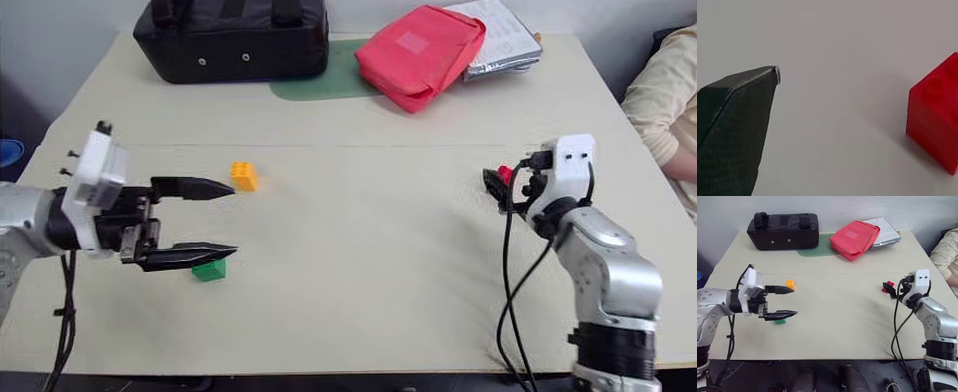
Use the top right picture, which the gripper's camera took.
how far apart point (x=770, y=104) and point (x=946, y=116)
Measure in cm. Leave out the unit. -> 6.8
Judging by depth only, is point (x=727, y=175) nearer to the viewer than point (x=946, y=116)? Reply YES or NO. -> YES
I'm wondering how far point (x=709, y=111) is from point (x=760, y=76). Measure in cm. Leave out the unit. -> 2.4
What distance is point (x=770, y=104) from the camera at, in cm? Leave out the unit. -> 10.0
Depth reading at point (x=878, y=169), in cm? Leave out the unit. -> 16.0
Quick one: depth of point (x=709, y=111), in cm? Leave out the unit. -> 7.1
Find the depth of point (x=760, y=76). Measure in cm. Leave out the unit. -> 9.3
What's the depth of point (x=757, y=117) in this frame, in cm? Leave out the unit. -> 8.9
